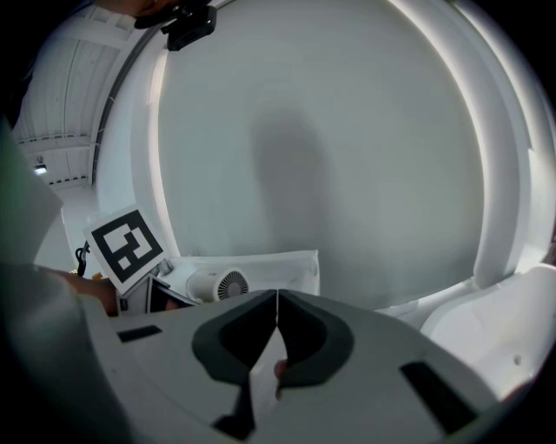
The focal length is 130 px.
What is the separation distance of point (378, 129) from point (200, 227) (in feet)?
2.412

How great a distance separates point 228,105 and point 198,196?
0.373m

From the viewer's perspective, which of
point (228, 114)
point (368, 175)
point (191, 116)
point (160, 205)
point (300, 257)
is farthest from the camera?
point (160, 205)

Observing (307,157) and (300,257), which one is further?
(307,157)

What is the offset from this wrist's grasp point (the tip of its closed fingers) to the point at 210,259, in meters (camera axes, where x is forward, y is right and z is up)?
(0.207, -0.172, -0.045)

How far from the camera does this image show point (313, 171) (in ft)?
1.158

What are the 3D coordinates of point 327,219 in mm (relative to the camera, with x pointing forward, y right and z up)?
(376, 145, 8)

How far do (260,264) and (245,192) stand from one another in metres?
0.263

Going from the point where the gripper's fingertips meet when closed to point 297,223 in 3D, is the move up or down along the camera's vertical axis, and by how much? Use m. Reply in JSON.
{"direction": "up", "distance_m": 0.050}

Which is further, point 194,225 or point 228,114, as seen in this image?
point 194,225

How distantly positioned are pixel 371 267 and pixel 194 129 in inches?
33.64

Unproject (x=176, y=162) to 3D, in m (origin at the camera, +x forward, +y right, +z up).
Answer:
(0.489, -0.476, 0.279)

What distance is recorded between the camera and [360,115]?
274 millimetres

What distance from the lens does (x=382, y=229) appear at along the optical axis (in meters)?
0.335

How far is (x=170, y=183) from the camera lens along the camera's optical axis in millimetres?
530

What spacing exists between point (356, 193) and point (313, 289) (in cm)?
28.5

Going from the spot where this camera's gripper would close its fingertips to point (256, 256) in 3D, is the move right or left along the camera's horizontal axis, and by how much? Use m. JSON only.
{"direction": "left", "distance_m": 0.041}

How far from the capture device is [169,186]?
0.537 metres

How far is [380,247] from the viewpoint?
0.349m

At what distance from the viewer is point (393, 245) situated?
1.099 ft

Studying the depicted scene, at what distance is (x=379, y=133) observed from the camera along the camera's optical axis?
27.3 cm

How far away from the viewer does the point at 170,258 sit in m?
0.388

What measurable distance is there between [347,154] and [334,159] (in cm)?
4.0

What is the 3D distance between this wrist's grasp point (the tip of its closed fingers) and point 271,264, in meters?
0.147

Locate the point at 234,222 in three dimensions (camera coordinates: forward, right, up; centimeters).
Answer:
(46.6, -16.1, 0.0)

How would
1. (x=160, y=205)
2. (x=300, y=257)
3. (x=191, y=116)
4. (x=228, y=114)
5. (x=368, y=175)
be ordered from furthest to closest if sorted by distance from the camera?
(x=160, y=205) > (x=191, y=116) > (x=228, y=114) > (x=368, y=175) > (x=300, y=257)
